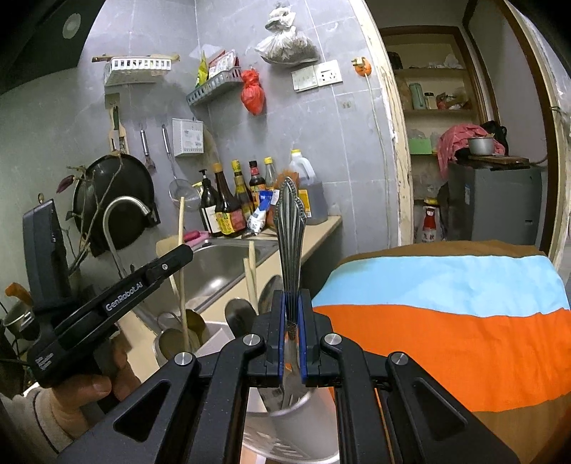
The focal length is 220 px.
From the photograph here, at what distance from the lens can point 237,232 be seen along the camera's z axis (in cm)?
76.8

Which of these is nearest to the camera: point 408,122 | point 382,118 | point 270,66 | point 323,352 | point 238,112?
point 323,352

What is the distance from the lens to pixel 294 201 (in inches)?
4.61

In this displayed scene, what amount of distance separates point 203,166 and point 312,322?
0.922m

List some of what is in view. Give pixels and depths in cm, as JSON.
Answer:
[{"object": "metal cup", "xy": [307, 417], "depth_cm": 8.6}, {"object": "ornate metal fork", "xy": [289, 228], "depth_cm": 11.7}, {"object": "white holder", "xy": [214, 329], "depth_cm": 19.5}, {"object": "wooden stick", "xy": [181, 271], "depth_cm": 18.8}]

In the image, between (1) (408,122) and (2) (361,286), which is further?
(1) (408,122)

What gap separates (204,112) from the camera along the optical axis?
83.4 cm

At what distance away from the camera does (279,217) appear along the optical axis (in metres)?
0.119

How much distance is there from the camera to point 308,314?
0.322ft

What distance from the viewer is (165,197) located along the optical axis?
731 millimetres

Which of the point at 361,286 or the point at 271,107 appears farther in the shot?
the point at 271,107

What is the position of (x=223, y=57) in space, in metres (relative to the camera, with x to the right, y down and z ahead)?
(-0.255, -0.738, 0.626)

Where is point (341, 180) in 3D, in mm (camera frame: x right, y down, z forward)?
(183, -201, 704)

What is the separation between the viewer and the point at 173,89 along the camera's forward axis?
0.677 metres

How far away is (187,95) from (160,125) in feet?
0.666

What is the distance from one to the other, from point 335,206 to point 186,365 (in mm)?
740

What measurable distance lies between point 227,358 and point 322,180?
72.8 centimetres

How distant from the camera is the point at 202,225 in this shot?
2.877 feet
